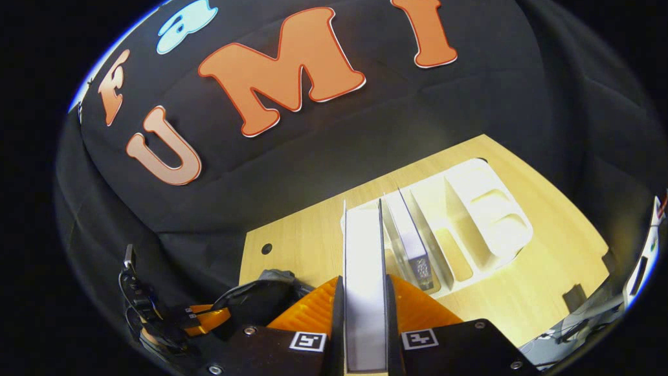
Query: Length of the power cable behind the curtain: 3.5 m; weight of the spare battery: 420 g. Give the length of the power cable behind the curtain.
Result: 3.5 m
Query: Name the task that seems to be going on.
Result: Placing a book into a holder
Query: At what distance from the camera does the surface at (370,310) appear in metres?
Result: approximately 0.113 m
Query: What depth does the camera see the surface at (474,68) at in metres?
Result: approximately 0.452 m
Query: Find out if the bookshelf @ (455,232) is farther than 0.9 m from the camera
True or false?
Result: false
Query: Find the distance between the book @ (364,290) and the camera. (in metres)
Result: approximately 0.126 m
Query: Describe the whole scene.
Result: A gripper with orange fingers holds a slim, book-like object above a light wooden table, next to a cream holder with slots. Black fabric hangs behind the table, with large orange and pale blue letters on it. A second dark device with orange parts sits at the lower left.
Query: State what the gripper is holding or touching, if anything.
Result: The gripper is holding a slim, white-edged object that looks like a book.
